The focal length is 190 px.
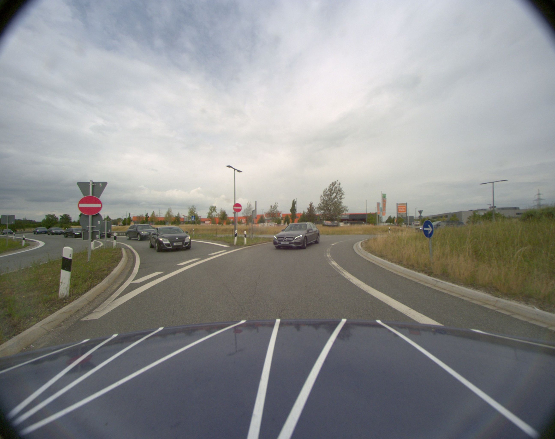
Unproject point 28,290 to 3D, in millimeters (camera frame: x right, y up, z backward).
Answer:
(-5637, -1545, -4394)

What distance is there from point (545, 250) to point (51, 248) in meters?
28.9

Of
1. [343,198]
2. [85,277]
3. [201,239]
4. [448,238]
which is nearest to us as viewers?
[85,277]

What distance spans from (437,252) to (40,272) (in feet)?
45.3

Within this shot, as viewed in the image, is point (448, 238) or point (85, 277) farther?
point (448, 238)

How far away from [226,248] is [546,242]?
13.5 metres

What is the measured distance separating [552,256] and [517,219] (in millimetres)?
8960

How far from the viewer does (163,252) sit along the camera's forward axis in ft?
37.2

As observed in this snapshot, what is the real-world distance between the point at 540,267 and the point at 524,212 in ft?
29.2

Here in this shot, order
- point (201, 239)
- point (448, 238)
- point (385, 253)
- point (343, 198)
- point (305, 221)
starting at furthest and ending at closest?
point (305, 221) > point (343, 198) > point (201, 239) > point (448, 238) > point (385, 253)

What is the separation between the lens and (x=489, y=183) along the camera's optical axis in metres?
26.1

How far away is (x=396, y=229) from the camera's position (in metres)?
33.3

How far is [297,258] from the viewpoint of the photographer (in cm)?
861

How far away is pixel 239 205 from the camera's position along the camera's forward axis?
616 inches

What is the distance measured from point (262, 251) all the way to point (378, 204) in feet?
234

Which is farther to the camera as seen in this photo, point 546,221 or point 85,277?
point 546,221

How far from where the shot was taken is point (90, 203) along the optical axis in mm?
7246

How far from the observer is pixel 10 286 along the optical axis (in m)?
5.20

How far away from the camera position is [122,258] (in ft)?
29.8

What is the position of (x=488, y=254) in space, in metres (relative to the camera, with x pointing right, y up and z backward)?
(6.39, -1.01, -5.95)

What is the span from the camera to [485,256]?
617cm

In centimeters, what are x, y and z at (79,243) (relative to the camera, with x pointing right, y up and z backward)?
(-2003, -220, -1958)

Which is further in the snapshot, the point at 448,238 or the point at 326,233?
the point at 326,233
